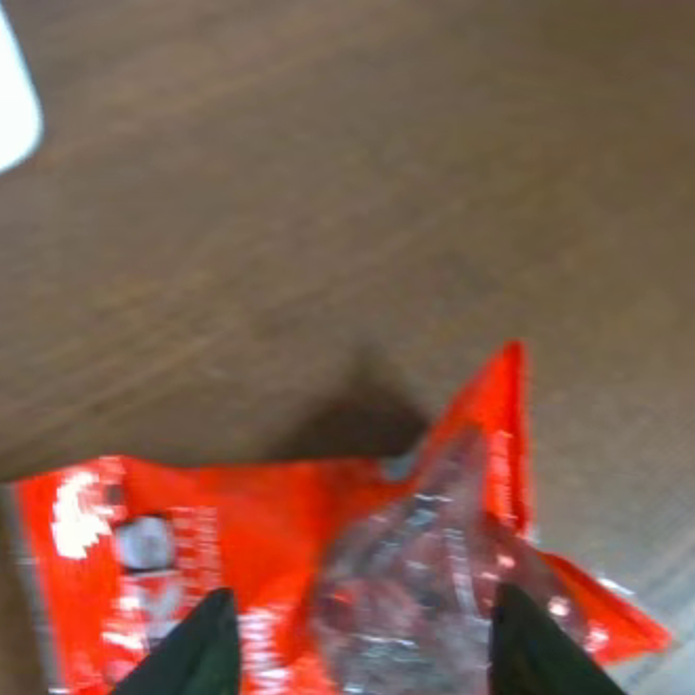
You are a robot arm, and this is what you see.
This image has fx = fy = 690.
**The red snack bag at column 361, row 548: how far in front of the fingers, along the direction the hand points, in m?**
0.067 m

